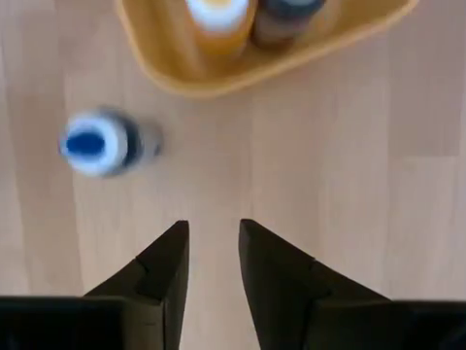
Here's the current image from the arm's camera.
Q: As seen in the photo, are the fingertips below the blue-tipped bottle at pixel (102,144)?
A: yes
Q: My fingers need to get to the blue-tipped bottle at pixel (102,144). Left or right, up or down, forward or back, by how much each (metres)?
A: left: 0.049 m / up: 0.021 m / forward: 0.042 m
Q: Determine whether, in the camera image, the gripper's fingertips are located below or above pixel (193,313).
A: above
